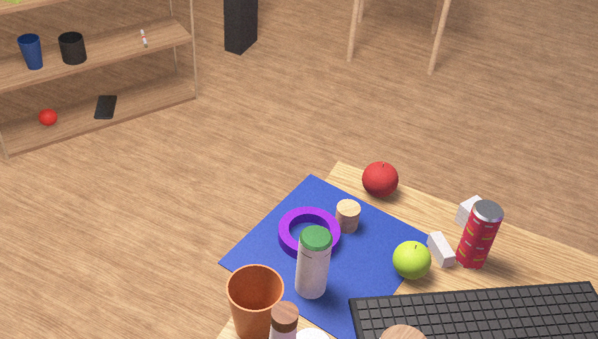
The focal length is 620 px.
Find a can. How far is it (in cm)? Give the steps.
Location: (479, 234)
Edge pixels: (464, 228), (493, 240)
Span in the image = √((493 − 464)² + (240 − 228)²) = 31 px
Real span ≈ 5.1 cm
Depth = focal length × real span / span in the image = 620 × 5.1 / 31 = 102.0 cm
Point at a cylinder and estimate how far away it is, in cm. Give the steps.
Location: (348, 215)
Edge pixels: (344, 233), (350, 199)
Span in the image = √((350 − 344)² + (233 − 199)²) = 35 px
Real span ≈ 6.4 cm
Depth = focal length × real span / span in the image = 620 × 6.4 / 35 = 113.4 cm
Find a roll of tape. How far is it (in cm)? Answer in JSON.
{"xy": [305, 217], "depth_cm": 115.8}
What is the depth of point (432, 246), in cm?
112.4
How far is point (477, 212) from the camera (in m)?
1.031
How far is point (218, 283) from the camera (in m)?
1.923
